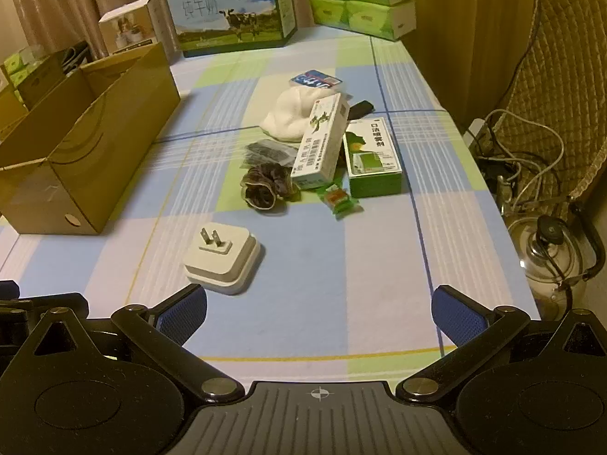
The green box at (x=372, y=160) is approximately 5.8 cm in width.
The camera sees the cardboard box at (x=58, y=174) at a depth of 31.0 cm.
